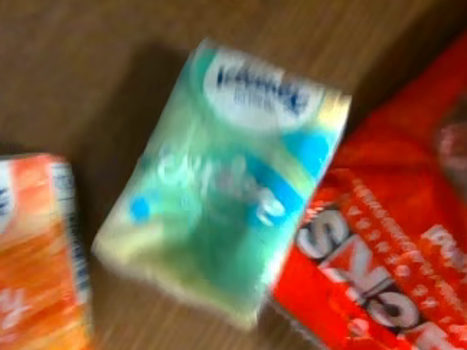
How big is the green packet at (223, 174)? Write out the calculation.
Physical size ≈ 7.5 cm
Edges: (170, 293), (273, 66)
Size in pixels = √((273 − 170)² + (293 − 66)²) = 249 px
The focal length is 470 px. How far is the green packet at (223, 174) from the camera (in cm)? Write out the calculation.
Distance = focal length × physical size ÷ size in pixels = 470 × 7.5 ÷ 249 = 14.2 cm
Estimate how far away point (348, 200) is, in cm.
15.7
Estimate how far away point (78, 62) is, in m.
0.161
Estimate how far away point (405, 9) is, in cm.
18.1
